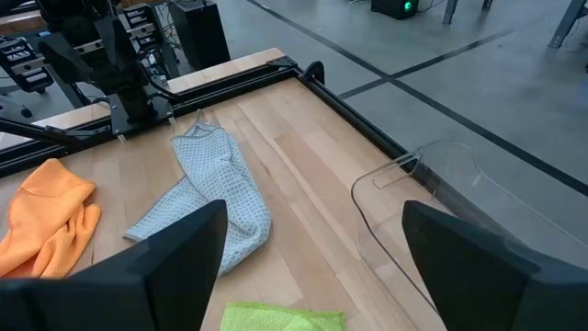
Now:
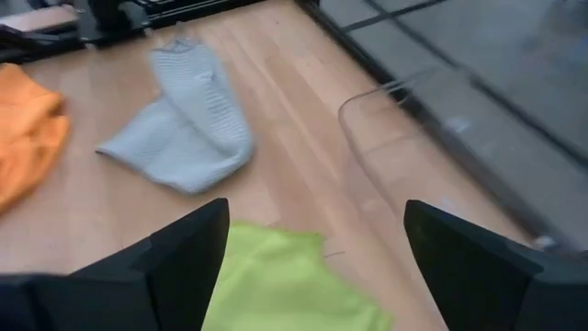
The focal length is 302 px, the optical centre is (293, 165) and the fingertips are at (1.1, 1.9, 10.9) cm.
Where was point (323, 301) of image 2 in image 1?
out of view
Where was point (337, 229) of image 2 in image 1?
[360, 306]
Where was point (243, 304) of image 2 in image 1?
out of view
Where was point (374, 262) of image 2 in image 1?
out of view
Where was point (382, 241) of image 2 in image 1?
[407, 317]
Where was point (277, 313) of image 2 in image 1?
out of view
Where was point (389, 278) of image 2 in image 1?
out of view
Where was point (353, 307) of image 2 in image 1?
out of view
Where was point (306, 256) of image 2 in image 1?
out of view
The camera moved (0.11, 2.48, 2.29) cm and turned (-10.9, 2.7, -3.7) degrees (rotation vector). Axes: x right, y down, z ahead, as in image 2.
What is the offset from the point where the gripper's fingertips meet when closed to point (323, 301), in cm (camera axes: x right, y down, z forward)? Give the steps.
Match in image 1: out of view, so can't triangulate
Estimated depth ~ 31.0 cm
Right of the camera = (x - centre x) * depth / focal length = (323 - 293) * 31.0 / 302 = 3.1 cm
Down from the camera = (y - centre y) * depth / focal length = (301 - 165) * 31.0 / 302 = 14.0 cm
From the fingertips = (right, down, depth) - fingertips = (3.1, 14.0, 31.0) - (1.1, 1.9, 10.9) = (2.0, 12.1, 20.1) cm
Is that point where the fingertips would close? no
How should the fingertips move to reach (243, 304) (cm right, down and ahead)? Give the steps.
Match in image 1: out of view, so can't triangulate
Estimated depth ~ 30.8 cm
Right of the camera = (x - centre x) * depth / focal length = (243 - 293) * 30.8 / 302 = -5.1 cm
Down from the camera = (y - centre y) * depth / focal length = (304 - 165) * 30.8 / 302 = 14.2 cm
From the fingertips = (right, down, depth) - fingertips = (-5.1, 14.2, 30.8) - (1.1, 1.9, 10.9) = (-6.2, 12.3, 19.9) cm
Is that point where the fingertips would close? no
